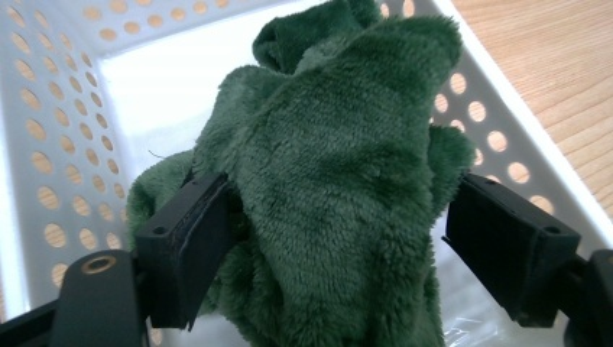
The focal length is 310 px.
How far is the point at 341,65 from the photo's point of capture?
8.8 centimetres

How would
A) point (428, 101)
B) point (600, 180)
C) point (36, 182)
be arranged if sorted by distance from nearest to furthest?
point (428, 101), point (36, 182), point (600, 180)

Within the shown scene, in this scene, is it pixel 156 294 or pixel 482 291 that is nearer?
pixel 156 294

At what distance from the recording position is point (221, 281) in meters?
0.08

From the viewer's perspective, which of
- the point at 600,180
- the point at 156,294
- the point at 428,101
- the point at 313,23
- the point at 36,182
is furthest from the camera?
the point at 600,180

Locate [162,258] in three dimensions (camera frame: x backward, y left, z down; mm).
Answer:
(-62, 28, 17)

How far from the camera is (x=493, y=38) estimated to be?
0.698 ft

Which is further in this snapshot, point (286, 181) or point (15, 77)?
point (15, 77)

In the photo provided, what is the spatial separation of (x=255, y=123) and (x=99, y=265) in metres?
0.05

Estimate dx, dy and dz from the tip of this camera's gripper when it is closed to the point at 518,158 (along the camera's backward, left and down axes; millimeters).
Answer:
(-1, -68, -13)

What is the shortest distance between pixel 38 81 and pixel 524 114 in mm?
188

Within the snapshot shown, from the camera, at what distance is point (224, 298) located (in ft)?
0.29

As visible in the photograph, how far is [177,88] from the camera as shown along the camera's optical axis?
0.19 metres

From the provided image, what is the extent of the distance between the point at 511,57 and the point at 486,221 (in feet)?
0.59

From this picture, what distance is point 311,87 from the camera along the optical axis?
3.47 inches

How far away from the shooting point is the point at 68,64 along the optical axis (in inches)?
6.19

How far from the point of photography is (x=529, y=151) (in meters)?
0.11

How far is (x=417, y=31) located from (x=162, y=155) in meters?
0.15

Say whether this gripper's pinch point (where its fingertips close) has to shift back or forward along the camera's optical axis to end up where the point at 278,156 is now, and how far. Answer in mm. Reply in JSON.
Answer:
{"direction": "back", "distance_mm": 29}

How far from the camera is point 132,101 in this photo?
18.7 centimetres

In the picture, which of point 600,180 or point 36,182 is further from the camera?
point 600,180

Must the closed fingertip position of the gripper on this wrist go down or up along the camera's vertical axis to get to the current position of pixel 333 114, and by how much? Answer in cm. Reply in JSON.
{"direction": "up", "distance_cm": 2.3}

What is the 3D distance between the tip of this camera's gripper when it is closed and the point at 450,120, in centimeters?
6.9

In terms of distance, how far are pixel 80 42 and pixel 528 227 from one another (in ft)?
0.74

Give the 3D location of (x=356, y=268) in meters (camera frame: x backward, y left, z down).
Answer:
(-0.075, -0.012, 0.023)

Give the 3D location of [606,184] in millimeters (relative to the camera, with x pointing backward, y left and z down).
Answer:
(-182, -175, 6)

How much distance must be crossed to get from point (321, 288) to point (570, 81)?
229 mm
